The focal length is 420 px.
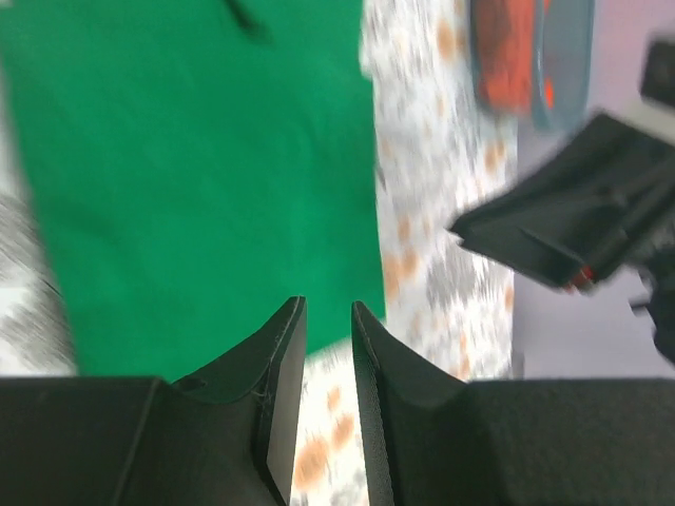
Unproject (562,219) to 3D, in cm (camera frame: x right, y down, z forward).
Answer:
(13.3, -2.1, 23.4)

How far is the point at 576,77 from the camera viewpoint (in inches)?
23.07

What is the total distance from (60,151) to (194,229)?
2.81 inches

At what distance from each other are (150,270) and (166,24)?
123 mm

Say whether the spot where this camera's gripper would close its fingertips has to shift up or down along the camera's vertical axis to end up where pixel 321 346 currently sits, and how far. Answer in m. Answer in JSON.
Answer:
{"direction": "down", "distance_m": 0.049}

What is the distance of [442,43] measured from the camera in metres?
0.435

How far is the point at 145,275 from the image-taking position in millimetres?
205

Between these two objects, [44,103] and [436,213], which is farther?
[436,213]

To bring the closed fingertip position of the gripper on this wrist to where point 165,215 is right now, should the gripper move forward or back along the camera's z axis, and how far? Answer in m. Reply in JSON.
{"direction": "forward", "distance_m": 0.062}

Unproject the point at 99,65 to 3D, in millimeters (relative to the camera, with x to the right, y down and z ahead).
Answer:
(-104, -86, 184)

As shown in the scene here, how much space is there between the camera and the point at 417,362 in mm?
88

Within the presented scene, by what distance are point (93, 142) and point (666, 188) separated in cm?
29.1

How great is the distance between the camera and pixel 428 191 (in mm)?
439

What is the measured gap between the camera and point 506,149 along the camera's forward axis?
0.603m

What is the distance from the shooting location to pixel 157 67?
204mm

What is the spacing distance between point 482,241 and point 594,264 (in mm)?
76

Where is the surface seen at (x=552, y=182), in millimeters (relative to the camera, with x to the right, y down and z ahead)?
(130, -43, 240)

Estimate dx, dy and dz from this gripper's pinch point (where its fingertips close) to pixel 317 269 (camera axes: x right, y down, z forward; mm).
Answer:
(-7, -9, 151)

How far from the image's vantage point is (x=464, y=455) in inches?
1.20

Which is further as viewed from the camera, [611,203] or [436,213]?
[436,213]

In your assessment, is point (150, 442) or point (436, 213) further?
point (436, 213)

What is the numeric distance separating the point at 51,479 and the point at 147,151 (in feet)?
0.653

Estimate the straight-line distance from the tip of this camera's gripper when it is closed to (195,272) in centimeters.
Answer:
10.6

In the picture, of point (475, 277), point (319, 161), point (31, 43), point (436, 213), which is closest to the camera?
point (31, 43)

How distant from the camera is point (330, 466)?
1.154 ft

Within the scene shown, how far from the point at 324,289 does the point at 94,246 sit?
16.1cm

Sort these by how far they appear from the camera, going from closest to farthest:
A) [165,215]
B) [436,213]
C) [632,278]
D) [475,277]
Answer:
[165,215] < [436,213] < [475,277] < [632,278]
